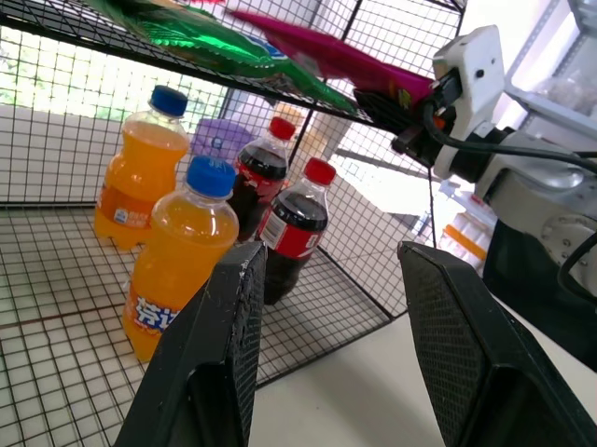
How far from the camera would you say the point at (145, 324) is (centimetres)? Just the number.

24.7

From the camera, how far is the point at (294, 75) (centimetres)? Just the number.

20.0

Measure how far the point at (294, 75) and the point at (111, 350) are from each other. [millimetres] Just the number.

230

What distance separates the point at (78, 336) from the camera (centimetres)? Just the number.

26.7

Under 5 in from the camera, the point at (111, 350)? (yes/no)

No

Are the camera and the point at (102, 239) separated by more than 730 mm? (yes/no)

No

